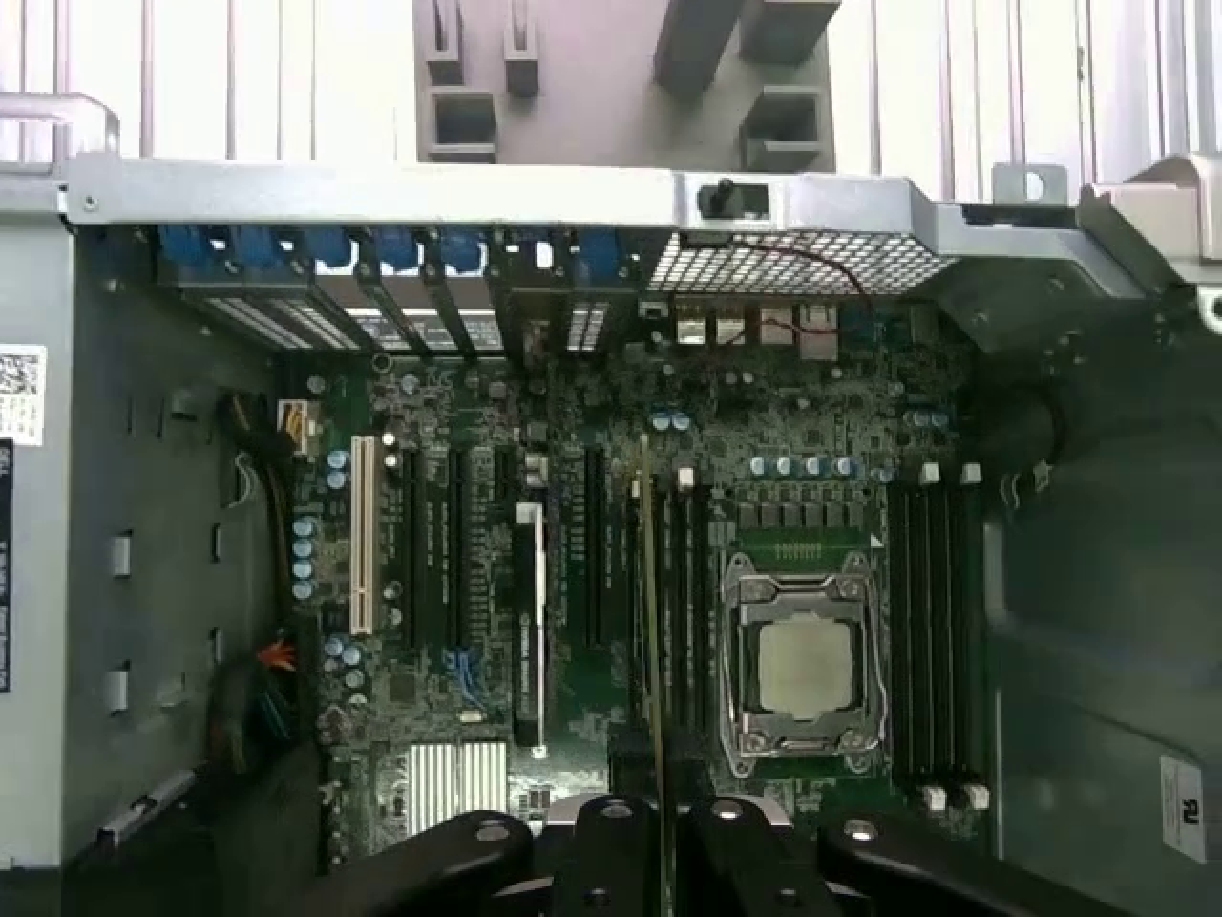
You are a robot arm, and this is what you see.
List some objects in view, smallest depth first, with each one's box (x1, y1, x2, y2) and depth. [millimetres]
1. green motherboard: [281, 315, 987, 864]; 344 mm
2. silver cpu processor: [718, 552, 886, 778]; 345 mm

